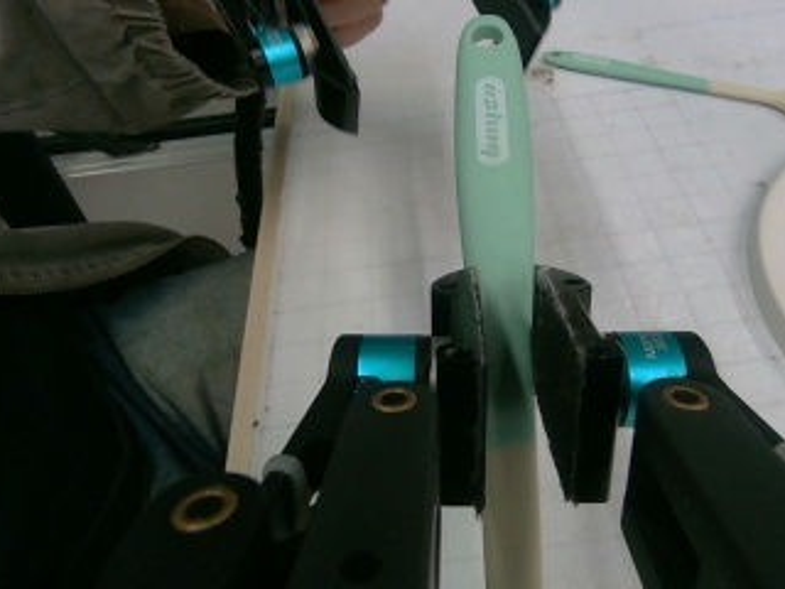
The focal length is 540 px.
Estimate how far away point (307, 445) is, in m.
0.07
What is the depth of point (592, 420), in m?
0.07
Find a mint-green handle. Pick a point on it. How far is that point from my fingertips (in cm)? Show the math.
Where the fingertips would meet: pixel (493, 324), depth ≈ 11.2 cm
Mint-green handle: pixel (491, 123), depth ≈ 10.7 cm
Forward = object depth - fingertip depth = 10.7 - 11.2 = -0.5 cm
Right of the fingertips ≈ -0.1 cm
Down from the fingertips ≈ -4.1 cm
Straight-line distance = √(forward² + right² + down²) = √((-0.5)² + (-0.1)² + (-4.1)²) = 4.1 cm
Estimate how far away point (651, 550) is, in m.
0.07
